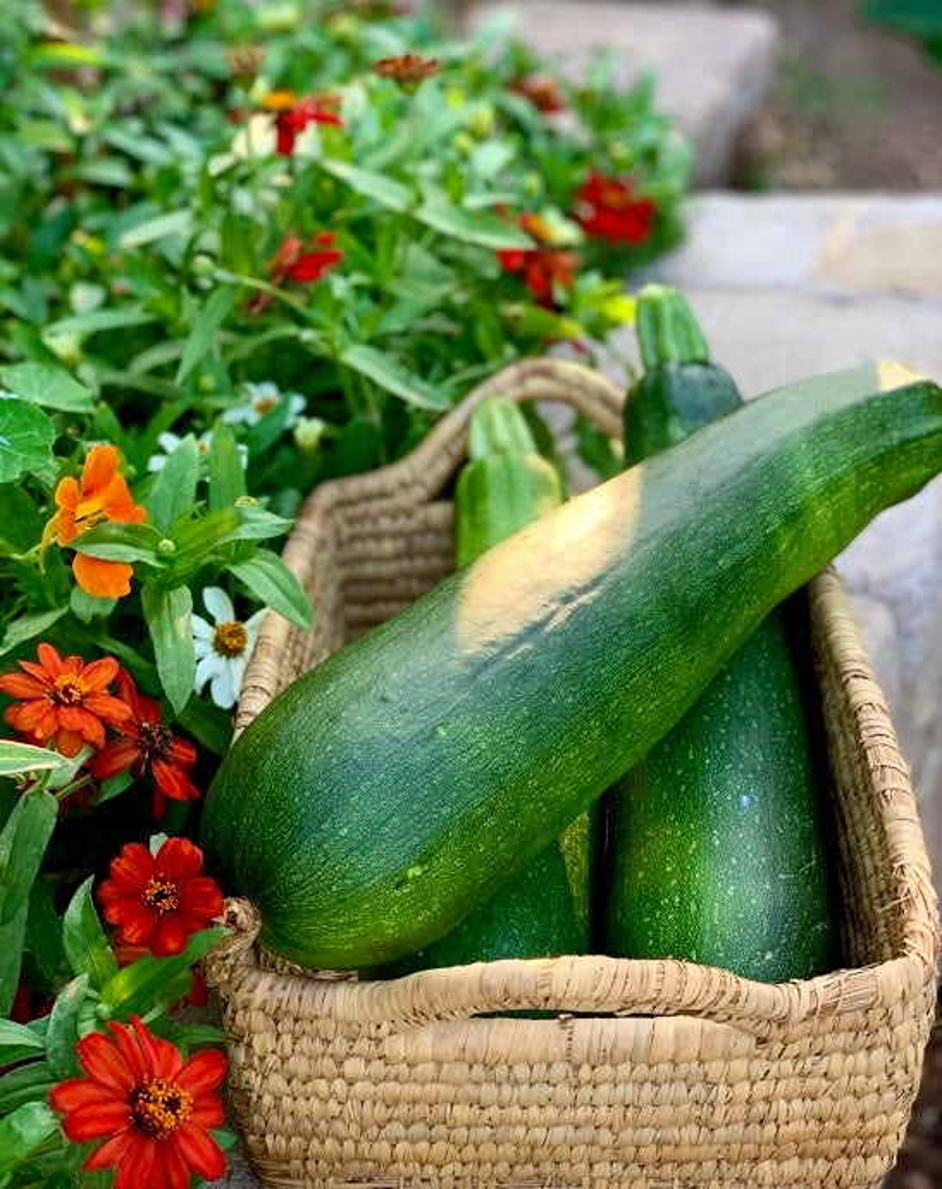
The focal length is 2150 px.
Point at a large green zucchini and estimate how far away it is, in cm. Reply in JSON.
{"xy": [722, 752], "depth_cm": 84.9}
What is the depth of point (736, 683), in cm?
87.4
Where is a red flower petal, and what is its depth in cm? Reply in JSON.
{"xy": [97, 1120], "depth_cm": 67.4}
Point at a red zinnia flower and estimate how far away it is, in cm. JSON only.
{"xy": [147, 750], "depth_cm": 77.7}
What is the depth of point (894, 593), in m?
1.13
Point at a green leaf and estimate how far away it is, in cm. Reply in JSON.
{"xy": [171, 640], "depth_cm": 79.8}
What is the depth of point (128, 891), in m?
0.74
